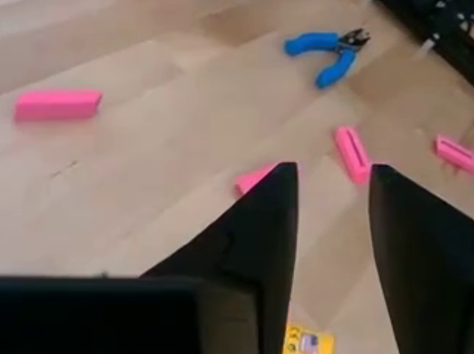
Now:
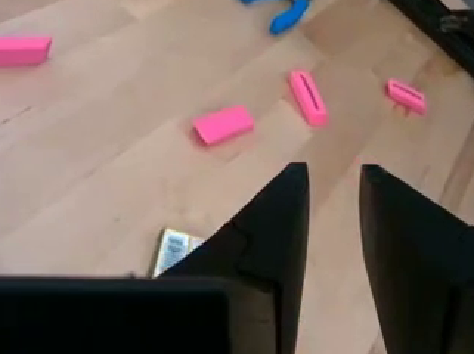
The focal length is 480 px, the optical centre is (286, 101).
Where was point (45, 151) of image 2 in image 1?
[90, 207]
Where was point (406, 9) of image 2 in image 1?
[454, 61]
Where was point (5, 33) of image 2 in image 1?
[59, 85]
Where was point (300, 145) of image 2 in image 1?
[344, 204]
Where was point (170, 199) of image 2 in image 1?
hidden
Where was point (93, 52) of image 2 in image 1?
[142, 105]
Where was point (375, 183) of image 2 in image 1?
on the gripper
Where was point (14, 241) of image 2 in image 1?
hidden
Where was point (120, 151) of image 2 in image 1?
[163, 208]
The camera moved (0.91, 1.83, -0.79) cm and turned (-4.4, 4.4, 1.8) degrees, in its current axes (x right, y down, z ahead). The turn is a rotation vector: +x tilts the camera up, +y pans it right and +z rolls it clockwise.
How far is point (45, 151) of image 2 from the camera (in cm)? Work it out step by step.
In image 1: (90, 207)
Lens distortion: small
With the camera's turn undone = (90, 207) rotated by (4.4, -4.4, -1.8) degrees = (52, 179)
Parallax in y = 179 - 151 = 28 px
Pixels from centre = 179 - 101 = 78 px
Depth = (focal length * move down - pixels from centre * move ahead) / parallax = (480 * 1.83 - 78 * (-0.79)) / 28 = (878.4 - (-61.62)) / 28 = 940.02 / 28 = 33.6 cm
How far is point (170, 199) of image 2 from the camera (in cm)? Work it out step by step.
In image 1: hidden, so can't triangulate
Depth by eye ≈ 35.2 cm
